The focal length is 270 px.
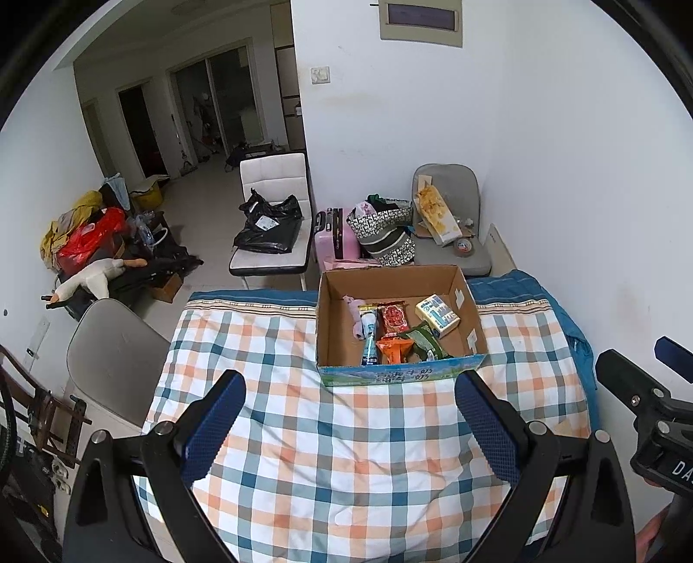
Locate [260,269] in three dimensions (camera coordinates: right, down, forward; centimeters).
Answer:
(-43.2, -12.1, 126.4)

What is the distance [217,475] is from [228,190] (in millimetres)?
3165

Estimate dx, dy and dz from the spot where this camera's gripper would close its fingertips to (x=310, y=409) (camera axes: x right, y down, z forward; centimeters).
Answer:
(-7.4, 19.7, 36.4)

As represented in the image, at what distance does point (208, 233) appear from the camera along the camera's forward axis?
2.27m

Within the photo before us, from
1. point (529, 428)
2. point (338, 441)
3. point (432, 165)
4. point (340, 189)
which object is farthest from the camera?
point (340, 189)

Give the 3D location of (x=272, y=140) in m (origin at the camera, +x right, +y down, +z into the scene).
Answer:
(-1.010, -2.067, 3.069)

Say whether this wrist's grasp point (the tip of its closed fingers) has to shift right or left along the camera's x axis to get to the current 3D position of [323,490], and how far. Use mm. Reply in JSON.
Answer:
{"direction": "left", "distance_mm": 42}

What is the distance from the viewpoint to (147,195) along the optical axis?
2580mm

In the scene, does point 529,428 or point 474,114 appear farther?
point 474,114

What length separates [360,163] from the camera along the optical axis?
4.127 ft

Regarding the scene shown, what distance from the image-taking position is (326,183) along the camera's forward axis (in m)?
1.37

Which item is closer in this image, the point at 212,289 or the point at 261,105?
the point at 212,289

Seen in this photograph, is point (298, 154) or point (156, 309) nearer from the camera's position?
point (298, 154)

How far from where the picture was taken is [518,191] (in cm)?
88.9

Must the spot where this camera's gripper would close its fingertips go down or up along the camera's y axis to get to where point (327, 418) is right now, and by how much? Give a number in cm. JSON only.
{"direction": "down", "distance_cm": 21.1}

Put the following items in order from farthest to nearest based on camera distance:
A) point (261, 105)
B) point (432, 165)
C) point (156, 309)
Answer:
point (261, 105), point (156, 309), point (432, 165)

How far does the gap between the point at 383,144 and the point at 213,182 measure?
2.90 meters

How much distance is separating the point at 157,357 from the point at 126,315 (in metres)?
0.21

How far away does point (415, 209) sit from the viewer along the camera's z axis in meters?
1.33

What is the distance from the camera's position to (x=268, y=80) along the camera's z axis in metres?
2.44

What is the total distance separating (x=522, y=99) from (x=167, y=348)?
5.698 feet

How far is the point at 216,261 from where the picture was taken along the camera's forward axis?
197.4cm

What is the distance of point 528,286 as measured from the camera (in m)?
0.64

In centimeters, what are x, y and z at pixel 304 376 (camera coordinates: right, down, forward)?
(-9.2, 17.8, 54.5)

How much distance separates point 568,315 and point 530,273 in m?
0.31

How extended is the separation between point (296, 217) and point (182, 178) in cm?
345.2

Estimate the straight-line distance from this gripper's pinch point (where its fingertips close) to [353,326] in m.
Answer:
0.46
